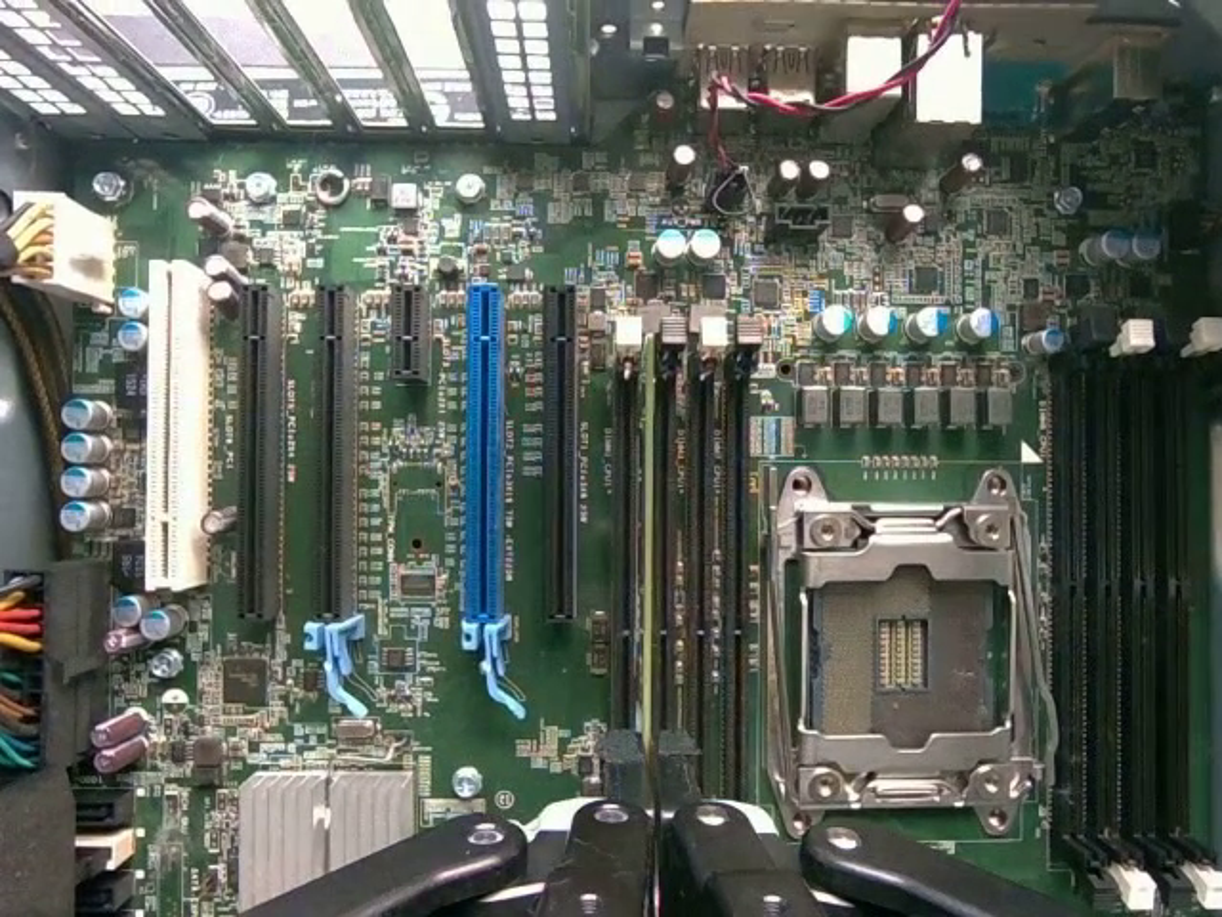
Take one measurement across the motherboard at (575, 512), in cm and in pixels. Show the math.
Physical span ~ 31.0 cm
Edge pixels: (66, 525), (1188, 498)
Apparent span = sqrt((1188 - 66)**2 + (525 - 498)**2) = 1122 px
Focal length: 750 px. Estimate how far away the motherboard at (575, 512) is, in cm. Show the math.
Distance = focal length * physical span / apparent span = 750 * 31.0 / 1122 = 20.7 cm
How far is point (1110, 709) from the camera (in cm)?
21.1
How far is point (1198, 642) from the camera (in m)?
0.21
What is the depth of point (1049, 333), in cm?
20.8
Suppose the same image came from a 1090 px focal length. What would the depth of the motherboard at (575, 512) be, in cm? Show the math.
Distance = focal length * physical span / apparent span = 1090 * 31.0 / 1122 = 30.1 cm
